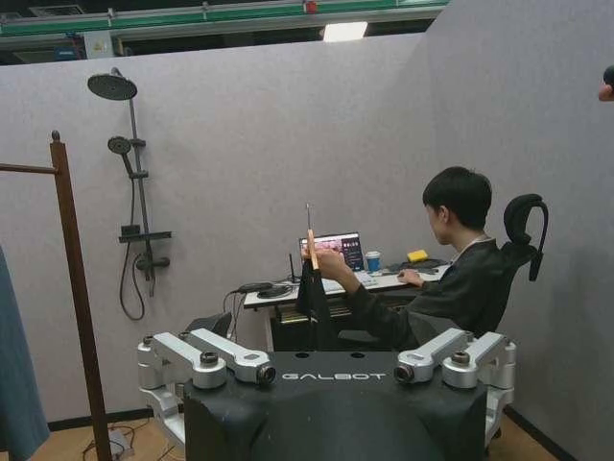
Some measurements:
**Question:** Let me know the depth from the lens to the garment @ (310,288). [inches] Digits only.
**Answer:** 43

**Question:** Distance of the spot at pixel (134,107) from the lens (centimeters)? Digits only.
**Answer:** 221

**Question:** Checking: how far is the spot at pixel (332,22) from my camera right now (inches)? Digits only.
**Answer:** 154

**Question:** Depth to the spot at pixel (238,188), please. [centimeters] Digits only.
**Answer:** 227

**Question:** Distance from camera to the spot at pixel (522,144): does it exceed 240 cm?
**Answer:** no

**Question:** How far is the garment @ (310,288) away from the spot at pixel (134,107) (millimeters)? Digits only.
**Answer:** 1765

